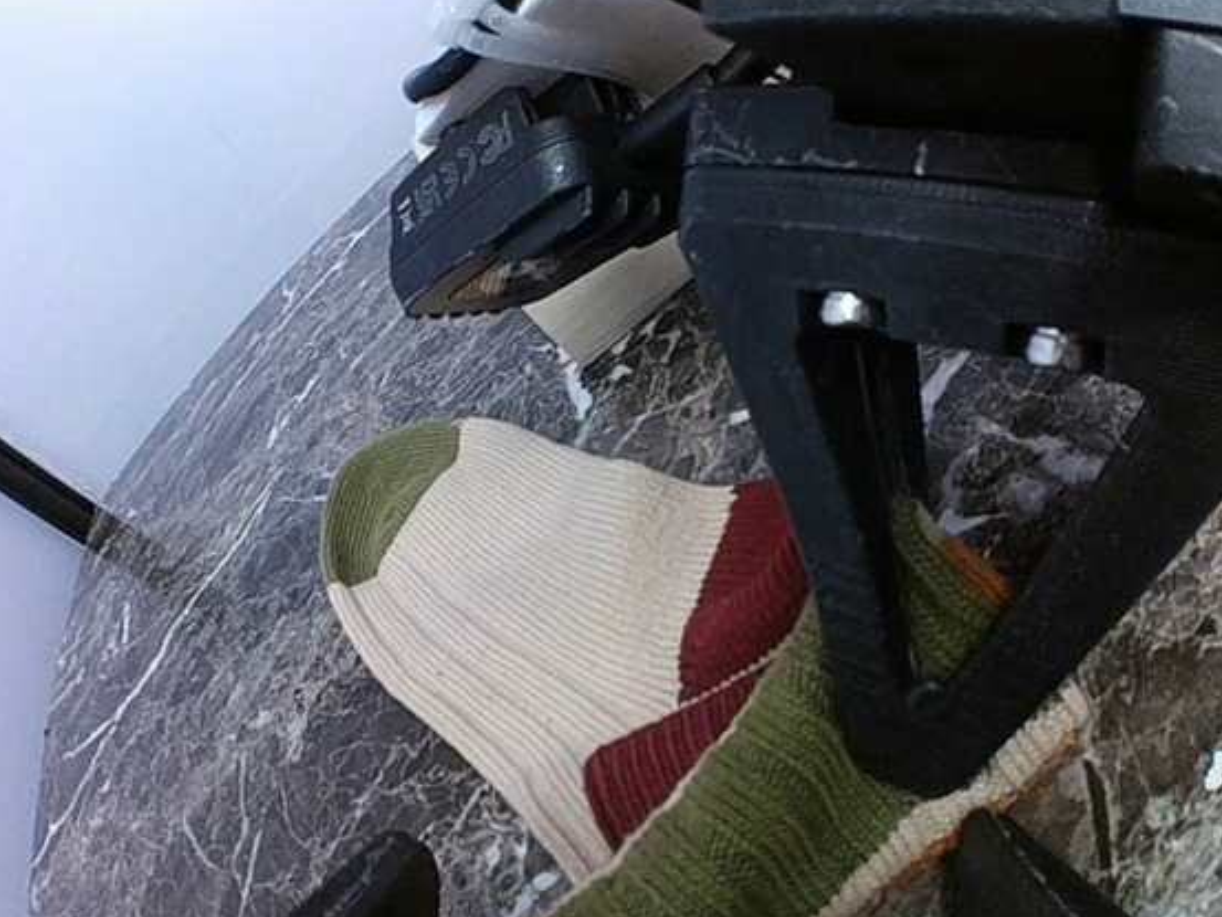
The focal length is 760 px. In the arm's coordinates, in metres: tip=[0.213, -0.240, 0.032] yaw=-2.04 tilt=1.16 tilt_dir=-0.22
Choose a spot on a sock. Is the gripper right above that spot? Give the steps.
Sock: pixel (533, 588)
Spot straight below the gripper: (697, 870)
Gap right in the image ≈ -0.055 m
Gap up in the image ≈ 0.072 m
Image right, in the arm's axes = (cos(yaw), sin(yaw)) = (cos(-2.04), sin(-2.04)) = (-0.452, -0.892)
Image up, in the arm's axes = (-sin(yaw), cos(yaw)) = (0.892, -0.452)
Move = gap right * image right + gap up * image up = -0.055 * (-0.452, -0.892) + 0.072 * (0.892, -0.452) = (0.089, 0.017) m
New position = tip + move = (0.213, -0.240) + (0.089, 0.017) = (0.302, -0.223) m
Length of the move = sqrt(0.089^2 + 0.017^2) = 0.091 m
Lined up (within 0.02 m)? 0.091 >= 0.02, so no
